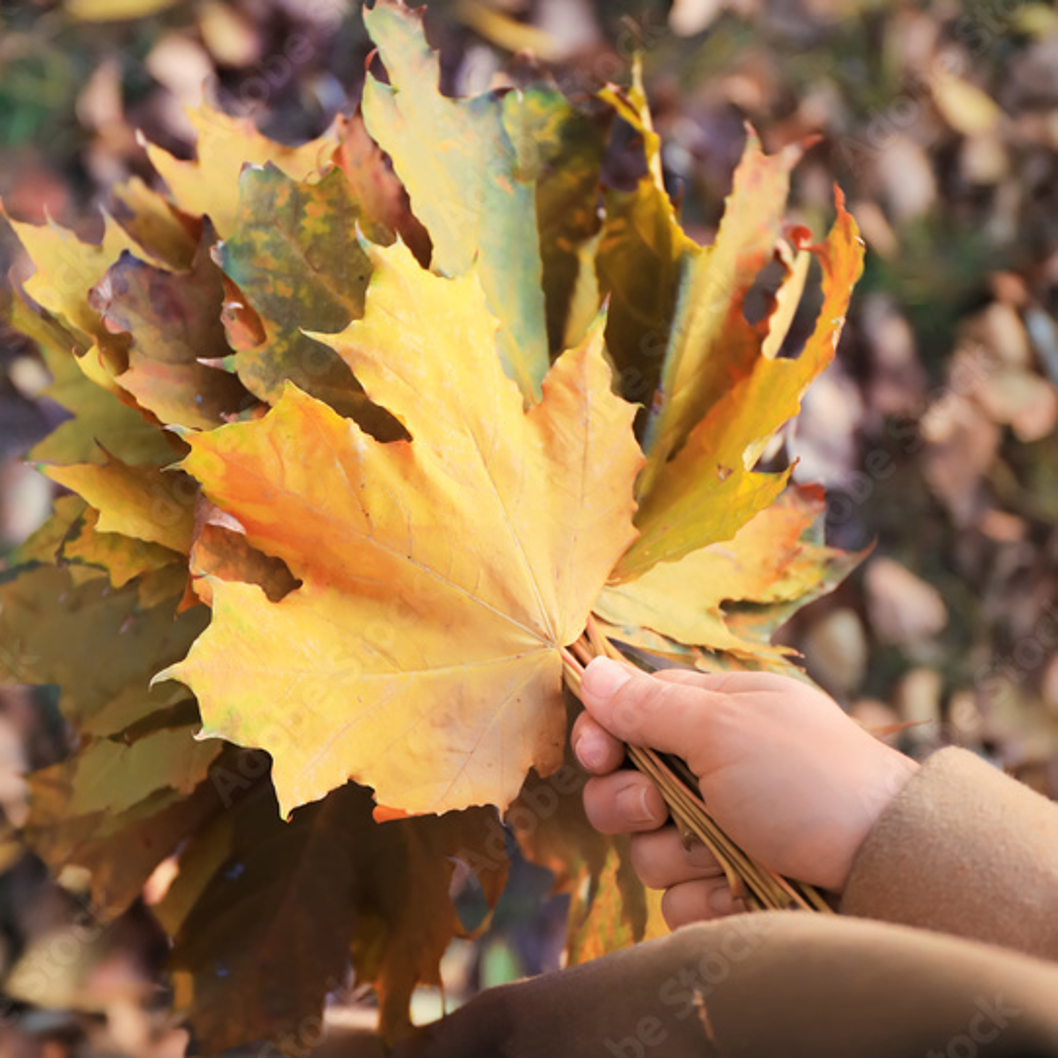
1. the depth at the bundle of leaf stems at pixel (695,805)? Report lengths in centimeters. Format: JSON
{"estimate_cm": 54.3}
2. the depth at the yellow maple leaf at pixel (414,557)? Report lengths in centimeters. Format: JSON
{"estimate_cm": 54.2}
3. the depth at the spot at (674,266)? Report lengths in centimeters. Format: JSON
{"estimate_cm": 60.0}
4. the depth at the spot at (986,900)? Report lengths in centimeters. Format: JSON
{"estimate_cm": 49.0}
